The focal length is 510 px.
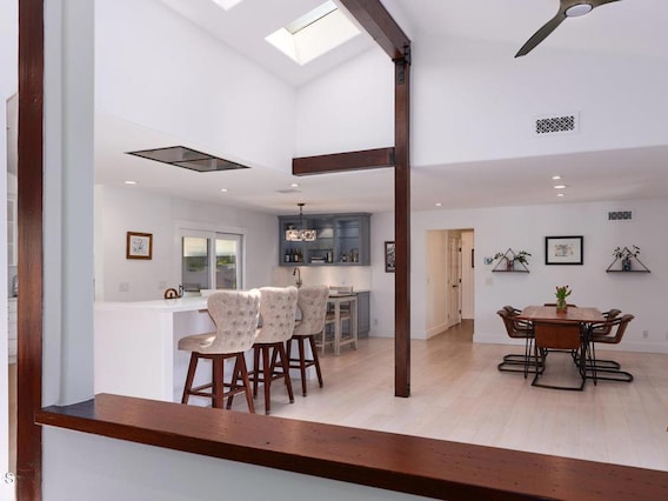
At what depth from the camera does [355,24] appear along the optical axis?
418 centimetres

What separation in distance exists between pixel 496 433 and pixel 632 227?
5.27m

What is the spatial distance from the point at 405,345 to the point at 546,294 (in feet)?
13.9

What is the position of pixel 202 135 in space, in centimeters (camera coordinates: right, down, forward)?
(-107, -93, 413)

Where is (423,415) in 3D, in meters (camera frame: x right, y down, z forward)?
(0.78, 1.43, 4.37)

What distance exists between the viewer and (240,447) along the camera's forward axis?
3.93 feet

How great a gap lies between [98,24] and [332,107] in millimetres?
2662

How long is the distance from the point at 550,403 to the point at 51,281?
15.0ft

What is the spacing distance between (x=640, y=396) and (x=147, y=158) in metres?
5.30

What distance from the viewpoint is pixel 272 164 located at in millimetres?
5121

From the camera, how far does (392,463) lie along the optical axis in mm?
1067

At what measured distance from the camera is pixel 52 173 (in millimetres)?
1514

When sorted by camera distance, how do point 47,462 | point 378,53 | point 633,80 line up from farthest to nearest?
1. point 378,53
2. point 633,80
3. point 47,462

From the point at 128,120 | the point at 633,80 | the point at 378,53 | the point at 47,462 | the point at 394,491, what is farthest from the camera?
the point at 378,53

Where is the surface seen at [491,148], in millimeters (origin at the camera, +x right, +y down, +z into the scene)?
(1472, -954, 4717)

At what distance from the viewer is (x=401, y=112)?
4.91 meters

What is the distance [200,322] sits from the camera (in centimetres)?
470

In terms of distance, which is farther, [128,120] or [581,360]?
[581,360]

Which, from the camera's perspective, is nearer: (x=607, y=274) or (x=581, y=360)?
(x=581, y=360)

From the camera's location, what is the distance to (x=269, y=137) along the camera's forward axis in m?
5.09

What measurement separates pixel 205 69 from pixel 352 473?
382 cm

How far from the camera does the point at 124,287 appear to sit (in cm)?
630

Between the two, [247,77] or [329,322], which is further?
[329,322]
